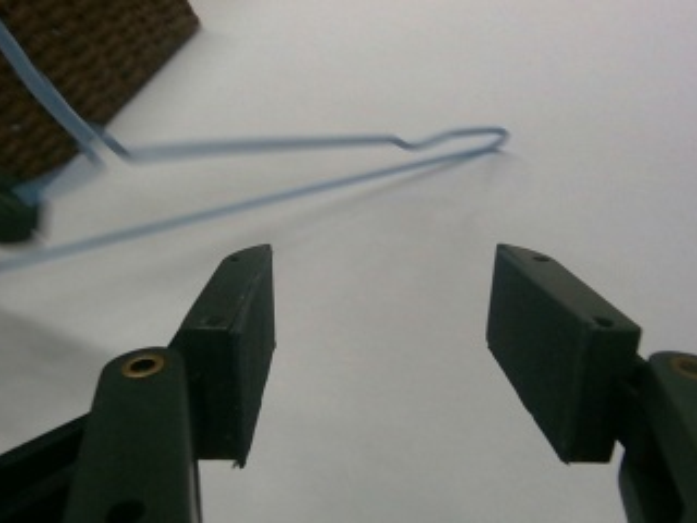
**Which is further off, the spot at pixel column 264, row 210 or the spot at pixel column 349, row 90? Reply in plain English.**
Given the spot at pixel column 264, row 210 and the spot at pixel column 349, row 90, the farther one from the lens is the spot at pixel column 349, row 90.

**Which is further off, the spot at pixel column 218, row 103 or the spot at pixel column 412, row 120? Reply in plain English.**
Given the spot at pixel column 218, row 103 and the spot at pixel column 412, row 120, the farther one from the lens is the spot at pixel column 218, row 103.

**Which is further off, the spot at pixel column 602, row 432 or the spot at pixel column 295, row 55? Reply in plain English.**
Given the spot at pixel column 602, row 432 and the spot at pixel column 295, row 55, the farther one from the lens is the spot at pixel column 295, row 55.

**Taking depth into account, what's the distance between the spot at pixel column 349, row 90 and the spot at pixel column 602, row 432? Round it. Reply in plain English.**
The vector from the spot at pixel column 349, row 90 to the spot at pixel column 602, row 432 has a length of 0.33 m.

**depth from camera for the spot at pixel column 264, row 53
Round it. Reply in plain English.**
In camera coordinates, the spot at pixel column 264, row 53 has a depth of 0.43 m.

